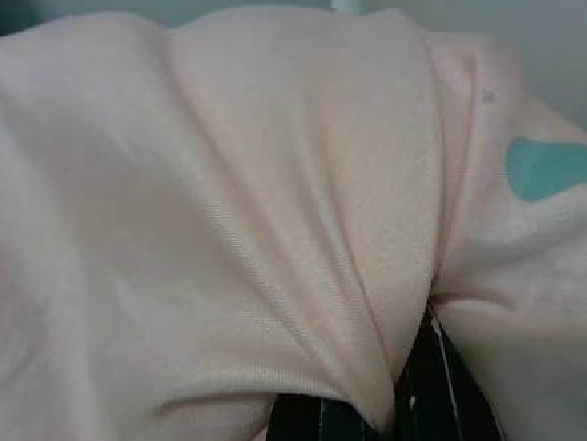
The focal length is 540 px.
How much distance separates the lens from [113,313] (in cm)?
9.0

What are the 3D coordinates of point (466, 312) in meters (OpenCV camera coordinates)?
(0.028, 0.015, 0.085)

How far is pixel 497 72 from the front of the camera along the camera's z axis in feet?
0.306

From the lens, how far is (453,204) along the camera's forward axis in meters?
0.084

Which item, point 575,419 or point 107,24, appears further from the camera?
point 107,24

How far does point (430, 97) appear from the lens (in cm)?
8.9

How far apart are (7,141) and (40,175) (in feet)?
0.035

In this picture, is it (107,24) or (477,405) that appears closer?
(477,405)

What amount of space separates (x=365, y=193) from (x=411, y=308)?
0.019 metres

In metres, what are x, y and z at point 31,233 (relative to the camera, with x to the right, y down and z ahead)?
(-0.045, 0.002, 0.096)

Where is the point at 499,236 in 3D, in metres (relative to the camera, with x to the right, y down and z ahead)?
(0.032, 0.002, 0.082)

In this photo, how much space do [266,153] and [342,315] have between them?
29mm

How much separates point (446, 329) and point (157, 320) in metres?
0.046

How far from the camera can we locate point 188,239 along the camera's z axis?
8.7cm

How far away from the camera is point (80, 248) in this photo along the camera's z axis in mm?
93

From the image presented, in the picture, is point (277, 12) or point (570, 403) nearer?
point (570, 403)

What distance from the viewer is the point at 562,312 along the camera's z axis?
77mm

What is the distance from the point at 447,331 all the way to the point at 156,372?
1.84 inches

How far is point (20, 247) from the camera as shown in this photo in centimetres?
9.7

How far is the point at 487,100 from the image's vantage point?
9.0cm
